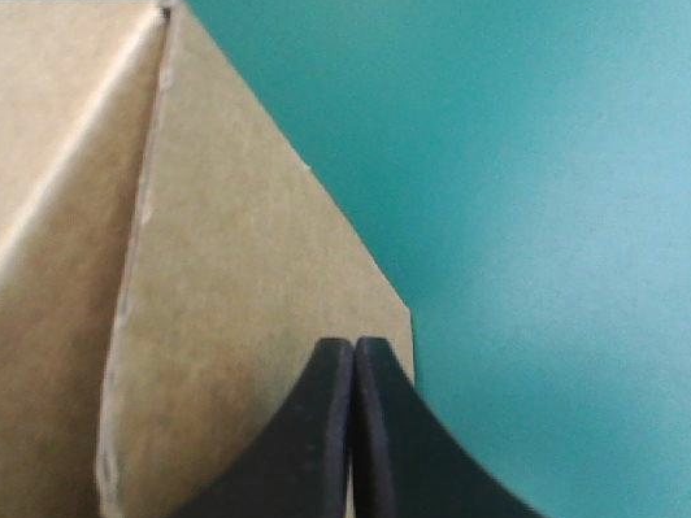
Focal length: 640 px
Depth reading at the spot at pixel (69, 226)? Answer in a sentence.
The camera is separated from the spot at pixel (69, 226) by 87 millimeters.
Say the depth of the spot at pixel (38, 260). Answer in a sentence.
The z-distance from the camera to the spot at pixel (38, 260) is 83 millimeters.
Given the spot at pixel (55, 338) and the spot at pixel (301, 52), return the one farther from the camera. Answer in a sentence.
In terms of distance to the camera, between the spot at pixel (55, 338) and the spot at pixel (301, 52) the larger belongs to the spot at pixel (301, 52).
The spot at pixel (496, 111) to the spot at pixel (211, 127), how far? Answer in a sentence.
The Euclidean distance from the spot at pixel (496, 111) to the spot at pixel (211, 127) measures 179 millimeters.
